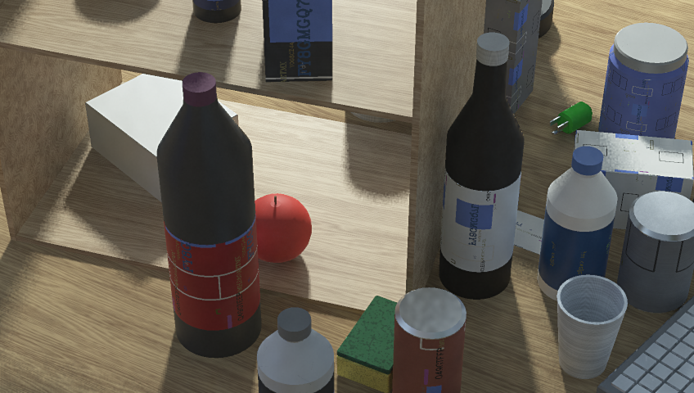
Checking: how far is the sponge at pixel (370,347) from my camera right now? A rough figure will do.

1.4 m

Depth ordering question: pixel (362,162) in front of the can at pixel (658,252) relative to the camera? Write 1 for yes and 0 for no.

0

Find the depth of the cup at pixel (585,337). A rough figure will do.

1.4 m

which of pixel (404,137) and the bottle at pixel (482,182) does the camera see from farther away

Pixel (404,137)

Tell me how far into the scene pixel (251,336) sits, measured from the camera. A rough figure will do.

1.5 m

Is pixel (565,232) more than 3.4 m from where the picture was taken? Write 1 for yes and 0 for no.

0

